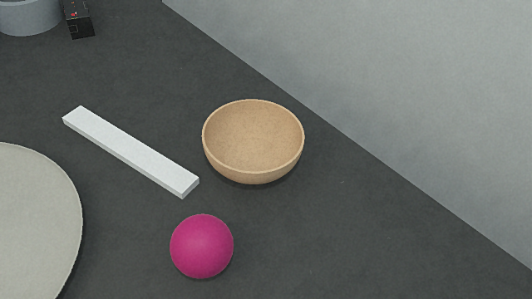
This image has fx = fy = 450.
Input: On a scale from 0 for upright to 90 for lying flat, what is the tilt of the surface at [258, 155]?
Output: Around 90°.
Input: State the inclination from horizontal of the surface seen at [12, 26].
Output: Around 90°.
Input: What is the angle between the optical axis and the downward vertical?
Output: Around 42°.
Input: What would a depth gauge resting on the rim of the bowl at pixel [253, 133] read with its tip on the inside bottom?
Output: Around 3.9 centimetres.
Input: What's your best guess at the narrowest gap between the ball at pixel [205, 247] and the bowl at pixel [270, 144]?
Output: Around 5.1 centimetres.
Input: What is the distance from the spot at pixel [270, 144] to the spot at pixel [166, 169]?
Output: Around 12.1 centimetres.
